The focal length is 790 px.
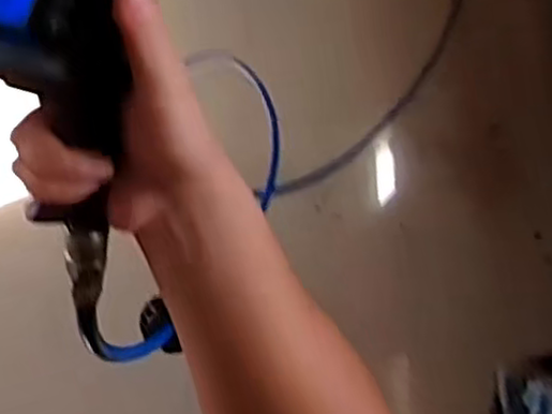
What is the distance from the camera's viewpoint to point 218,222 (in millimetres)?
404

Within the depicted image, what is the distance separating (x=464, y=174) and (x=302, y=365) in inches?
59.53

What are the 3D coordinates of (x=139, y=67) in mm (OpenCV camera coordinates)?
(-60, -61, 337)

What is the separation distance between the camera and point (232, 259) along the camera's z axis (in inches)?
16.33

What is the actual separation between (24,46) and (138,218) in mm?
109

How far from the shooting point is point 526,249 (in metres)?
1.899

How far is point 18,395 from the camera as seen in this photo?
140.8 centimetres

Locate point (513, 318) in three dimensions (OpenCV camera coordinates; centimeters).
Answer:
(51.5, 25.2, 195.3)

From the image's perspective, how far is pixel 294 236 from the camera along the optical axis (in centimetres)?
193.1

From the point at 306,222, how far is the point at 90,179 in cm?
153.3

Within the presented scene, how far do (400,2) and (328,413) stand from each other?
178.5 centimetres

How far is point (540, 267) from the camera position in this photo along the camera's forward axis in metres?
1.895

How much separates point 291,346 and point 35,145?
0.583ft

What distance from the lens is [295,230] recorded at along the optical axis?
1.910 meters

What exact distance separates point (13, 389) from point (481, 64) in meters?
1.222

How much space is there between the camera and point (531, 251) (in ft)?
6.219

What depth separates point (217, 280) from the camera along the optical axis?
415 mm

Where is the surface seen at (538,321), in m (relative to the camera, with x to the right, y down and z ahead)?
(0.559, 0.254, 1.929)
